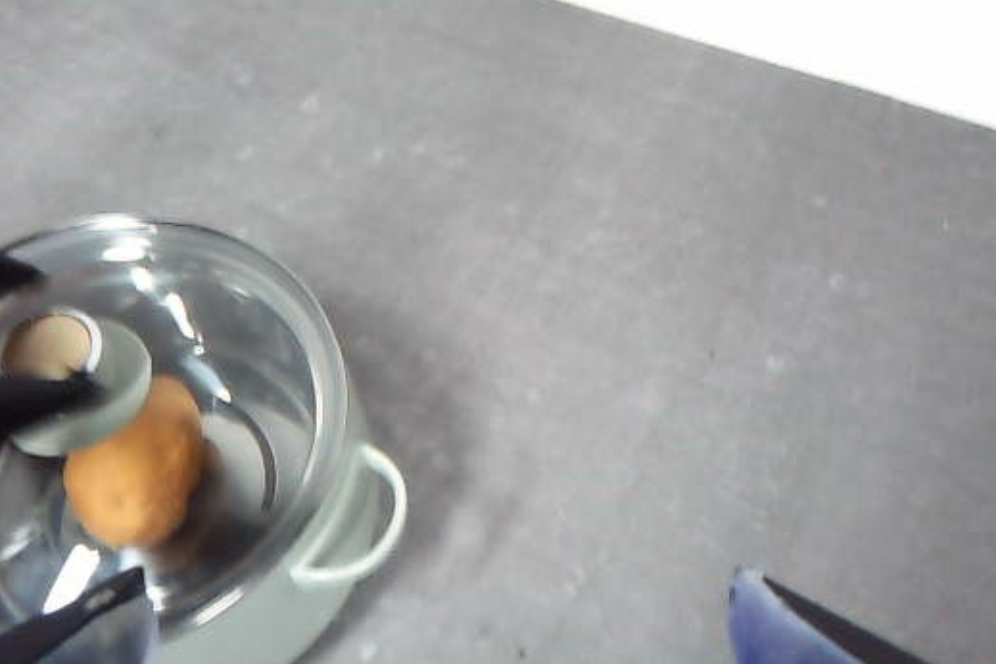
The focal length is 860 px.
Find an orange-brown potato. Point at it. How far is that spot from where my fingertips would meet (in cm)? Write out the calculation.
Where the fingertips would meet: pixel (442, 588), depth ≈ 13.4 cm
Orange-brown potato: pixel (137, 473), depth ≈ 43.5 cm
Forward = object depth - fingertip depth = 43.5 - 13.4 = 30.1 cm
Right of the fingertips ≈ -15.3 cm
Down from the fingertips ≈ 0.0 cm
Total distance = sqrt(forward^2 + right^2 + down^2) = sqrt(30.1^2 + (-15.3)^2 + 0.0^2) = 33.8 cm
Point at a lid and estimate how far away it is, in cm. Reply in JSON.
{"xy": [246, 338], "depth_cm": 48.5}
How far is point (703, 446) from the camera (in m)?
0.542
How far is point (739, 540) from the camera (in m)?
0.513
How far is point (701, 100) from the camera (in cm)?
68.0
